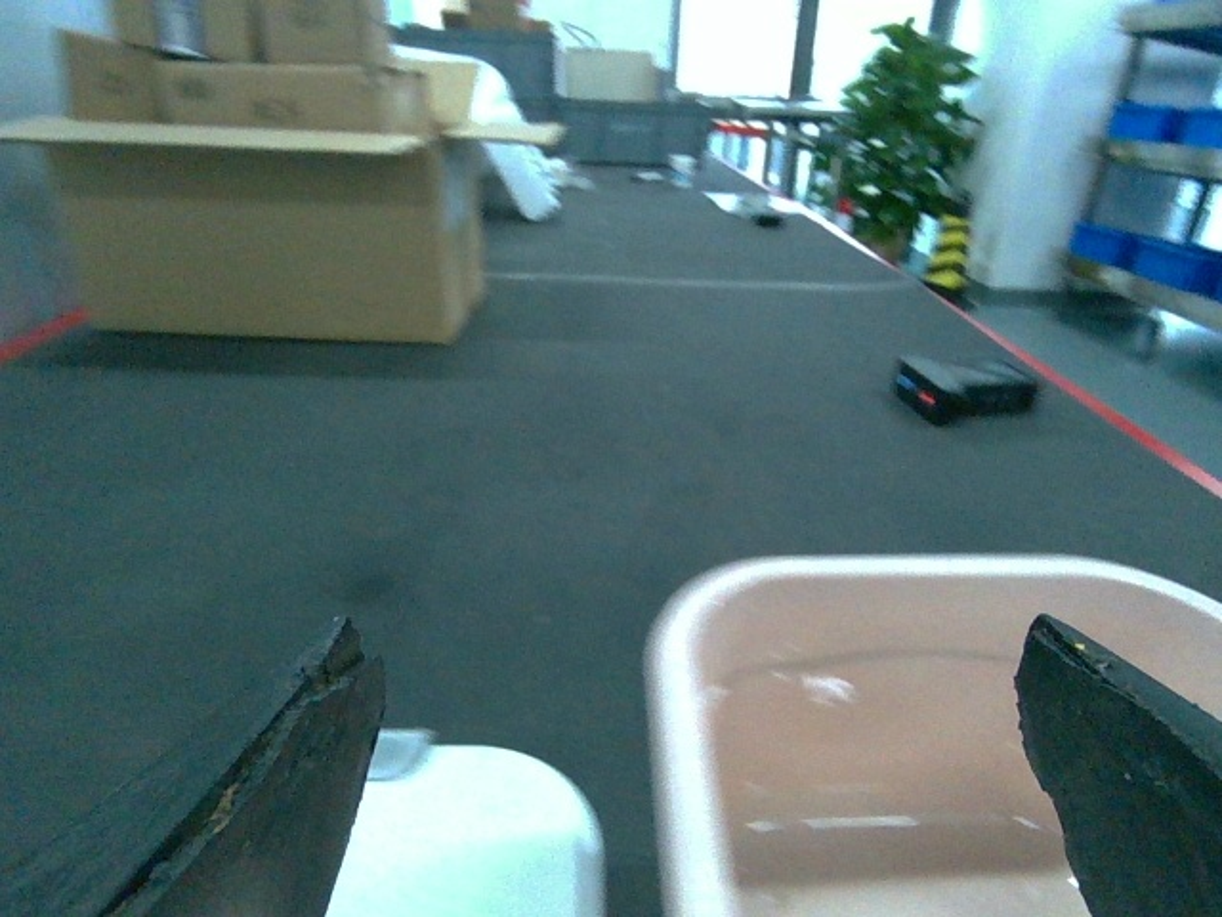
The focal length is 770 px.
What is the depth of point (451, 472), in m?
0.696
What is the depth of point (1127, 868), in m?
0.080
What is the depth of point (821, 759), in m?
0.344
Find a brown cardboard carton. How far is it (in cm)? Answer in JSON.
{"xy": [111, 85], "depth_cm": 88.5}
